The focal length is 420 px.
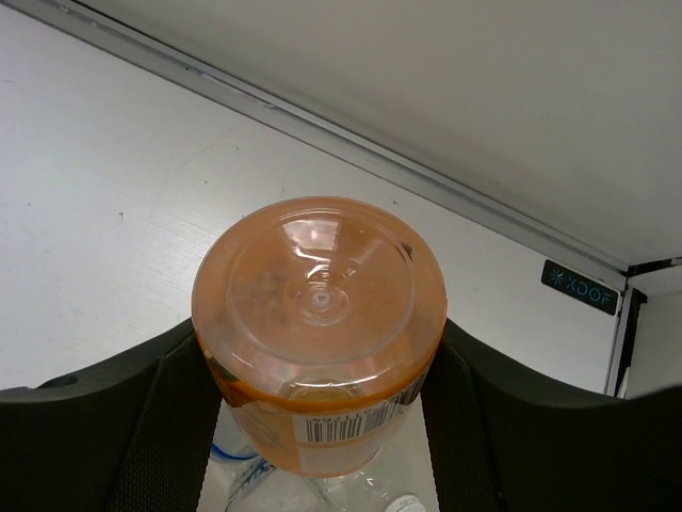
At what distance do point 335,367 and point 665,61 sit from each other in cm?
35.9

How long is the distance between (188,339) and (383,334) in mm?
49

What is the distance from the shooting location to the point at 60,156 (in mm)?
439

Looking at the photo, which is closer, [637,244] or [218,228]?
[218,228]

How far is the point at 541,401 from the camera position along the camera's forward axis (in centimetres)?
6.3

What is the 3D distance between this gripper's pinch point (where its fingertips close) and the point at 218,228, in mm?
334

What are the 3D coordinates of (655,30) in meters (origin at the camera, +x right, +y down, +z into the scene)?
(0.217, -0.160, 0.286)

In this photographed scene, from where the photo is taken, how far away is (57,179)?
432mm

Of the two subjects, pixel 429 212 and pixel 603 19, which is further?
pixel 429 212

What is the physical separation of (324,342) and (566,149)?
1.365ft

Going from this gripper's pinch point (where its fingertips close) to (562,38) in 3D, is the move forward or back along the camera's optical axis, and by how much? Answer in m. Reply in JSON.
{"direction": "forward", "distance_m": 0.166}

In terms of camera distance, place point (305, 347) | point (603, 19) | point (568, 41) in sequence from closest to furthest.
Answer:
1. point (305, 347)
2. point (603, 19)
3. point (568, 41)

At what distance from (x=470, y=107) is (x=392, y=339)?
14.88 inches

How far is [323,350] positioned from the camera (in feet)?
0.321

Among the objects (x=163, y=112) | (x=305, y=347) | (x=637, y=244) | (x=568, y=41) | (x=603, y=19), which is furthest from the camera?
(x=637, y=244)

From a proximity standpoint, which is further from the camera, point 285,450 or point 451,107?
point 451,107

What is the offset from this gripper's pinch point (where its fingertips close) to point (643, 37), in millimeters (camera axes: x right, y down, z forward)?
(221, -176, 144)

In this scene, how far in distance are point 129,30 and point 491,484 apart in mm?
603

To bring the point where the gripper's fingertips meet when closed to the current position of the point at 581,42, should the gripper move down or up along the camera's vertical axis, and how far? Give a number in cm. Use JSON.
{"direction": "up", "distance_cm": 18.3}

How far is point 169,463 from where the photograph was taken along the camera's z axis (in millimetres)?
94

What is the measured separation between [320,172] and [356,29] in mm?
160

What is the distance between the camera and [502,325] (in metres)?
0.493

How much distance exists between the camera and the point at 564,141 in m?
0.409

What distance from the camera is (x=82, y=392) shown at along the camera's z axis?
6.8 centimetres

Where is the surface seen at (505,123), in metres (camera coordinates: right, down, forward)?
(0.165, -0.140, 0.417)

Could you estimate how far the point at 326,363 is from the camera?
95 millimetres

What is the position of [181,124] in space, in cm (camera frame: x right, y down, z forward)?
(-18.2, -15.7, 47.3)
